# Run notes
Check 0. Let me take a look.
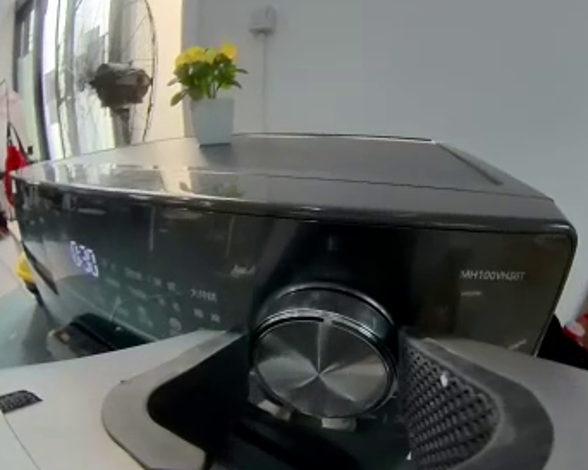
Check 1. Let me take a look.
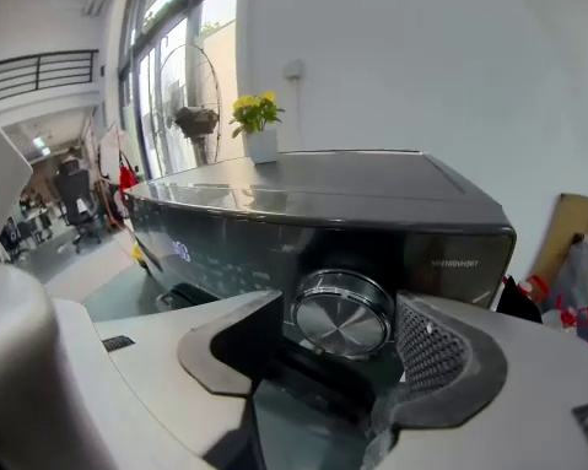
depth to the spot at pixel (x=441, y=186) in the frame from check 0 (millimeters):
121
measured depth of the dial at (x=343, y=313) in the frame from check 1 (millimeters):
100
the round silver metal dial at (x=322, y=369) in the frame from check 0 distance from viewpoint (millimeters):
104
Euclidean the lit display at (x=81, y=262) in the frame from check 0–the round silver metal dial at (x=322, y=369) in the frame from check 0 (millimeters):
184
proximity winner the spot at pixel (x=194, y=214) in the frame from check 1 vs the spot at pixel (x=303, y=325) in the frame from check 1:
spot at pixel (x=303, y=325) in the frame from check 1
